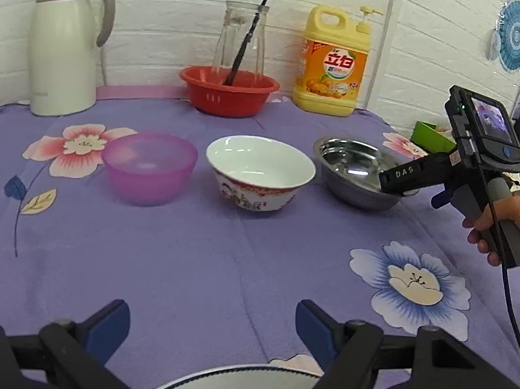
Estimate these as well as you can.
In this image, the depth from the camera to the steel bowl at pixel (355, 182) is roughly 360mm.
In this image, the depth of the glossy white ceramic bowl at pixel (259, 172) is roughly 386mm.
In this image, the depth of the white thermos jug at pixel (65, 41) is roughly 449mm.
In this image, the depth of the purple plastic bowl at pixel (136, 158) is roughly 368mm.
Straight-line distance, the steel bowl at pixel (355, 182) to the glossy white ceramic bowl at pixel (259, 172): 110mm.
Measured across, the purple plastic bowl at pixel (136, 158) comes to 84mm.
